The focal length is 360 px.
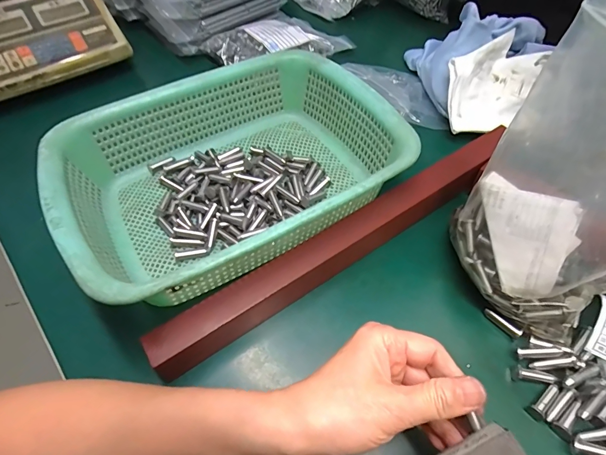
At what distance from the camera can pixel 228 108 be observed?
15.91 inches

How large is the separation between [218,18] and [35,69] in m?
0.25

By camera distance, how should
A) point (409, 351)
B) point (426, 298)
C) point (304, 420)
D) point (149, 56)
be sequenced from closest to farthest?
point (304, 420)
point (409, 351)
point (426, 298)
point (149, 56)

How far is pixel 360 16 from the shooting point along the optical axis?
611mm

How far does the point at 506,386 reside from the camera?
0.27 metres

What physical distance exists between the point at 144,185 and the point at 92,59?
23.9 centimetres

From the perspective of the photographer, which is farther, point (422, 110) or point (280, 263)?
point (422, 110)

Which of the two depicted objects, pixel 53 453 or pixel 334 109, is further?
pixel 334 109

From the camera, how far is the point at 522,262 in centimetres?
26.0

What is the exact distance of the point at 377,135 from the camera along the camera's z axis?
35.1 cm

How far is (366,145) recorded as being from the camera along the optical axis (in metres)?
0.37

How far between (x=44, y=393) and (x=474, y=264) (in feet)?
1.01

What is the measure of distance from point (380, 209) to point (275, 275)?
0.11 metres

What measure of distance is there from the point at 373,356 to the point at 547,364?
0.523 ft

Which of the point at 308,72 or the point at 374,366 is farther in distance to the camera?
the point at 308,72

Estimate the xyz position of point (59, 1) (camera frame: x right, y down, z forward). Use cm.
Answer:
(-31.6, -29.4, 46.8)

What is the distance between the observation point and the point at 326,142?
0.41 metres

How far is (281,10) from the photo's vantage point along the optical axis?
1.903 feet

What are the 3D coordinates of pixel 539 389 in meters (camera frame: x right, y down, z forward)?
(0.173, 0.118, 0.264)

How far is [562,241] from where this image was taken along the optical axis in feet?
0.80

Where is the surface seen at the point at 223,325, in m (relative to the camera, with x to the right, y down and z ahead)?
(-0.057, 0.071, 0.261)

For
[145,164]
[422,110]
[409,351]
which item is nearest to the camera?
[409,351]

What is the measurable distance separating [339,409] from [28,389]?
0.19 meters
